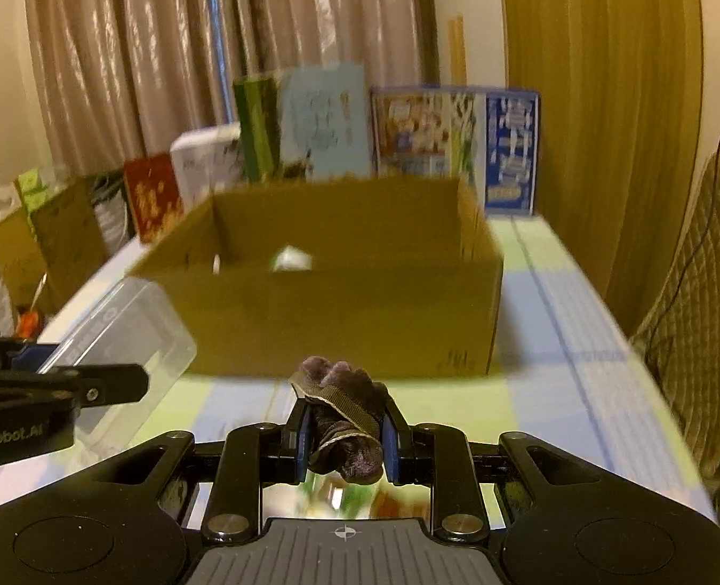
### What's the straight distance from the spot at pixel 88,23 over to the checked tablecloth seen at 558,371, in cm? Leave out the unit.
206.0

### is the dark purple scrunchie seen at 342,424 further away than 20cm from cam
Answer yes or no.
no

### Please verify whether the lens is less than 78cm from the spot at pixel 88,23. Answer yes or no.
no

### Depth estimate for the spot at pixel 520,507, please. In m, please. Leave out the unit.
0.066

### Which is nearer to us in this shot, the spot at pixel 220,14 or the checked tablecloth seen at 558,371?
checked tablecloth seen at 558,371

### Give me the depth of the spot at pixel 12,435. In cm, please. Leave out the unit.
8.3

